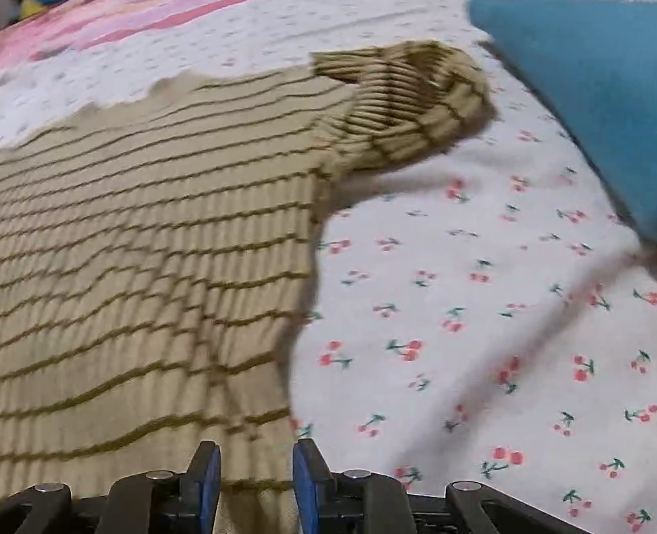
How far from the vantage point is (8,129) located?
551mm

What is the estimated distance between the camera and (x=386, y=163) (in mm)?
325

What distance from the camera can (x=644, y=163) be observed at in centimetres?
25.2

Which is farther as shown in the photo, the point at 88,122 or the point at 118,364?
the point at 88,122

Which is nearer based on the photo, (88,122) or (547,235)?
(547,235)

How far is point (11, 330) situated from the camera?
0.29 metres

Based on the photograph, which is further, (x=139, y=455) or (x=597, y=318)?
(x=597, y=318)

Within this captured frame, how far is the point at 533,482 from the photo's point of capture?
7.68 inches

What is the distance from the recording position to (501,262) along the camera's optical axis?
0.880 ft

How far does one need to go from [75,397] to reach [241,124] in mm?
249

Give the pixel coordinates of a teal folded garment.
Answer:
(639,114)

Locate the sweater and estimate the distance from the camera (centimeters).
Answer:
(118, 269), 30.6 centimeters

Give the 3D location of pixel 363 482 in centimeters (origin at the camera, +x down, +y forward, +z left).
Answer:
(4.2, 9.2, -0.8)

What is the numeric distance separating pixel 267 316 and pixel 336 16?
47.0 cm

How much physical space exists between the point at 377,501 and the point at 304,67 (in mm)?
429

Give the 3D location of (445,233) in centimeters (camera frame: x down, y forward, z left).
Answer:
(-2.1, 29.9, -7.1)

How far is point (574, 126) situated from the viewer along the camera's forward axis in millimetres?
321

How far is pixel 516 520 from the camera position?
7.4cm

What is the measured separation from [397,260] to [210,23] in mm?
532
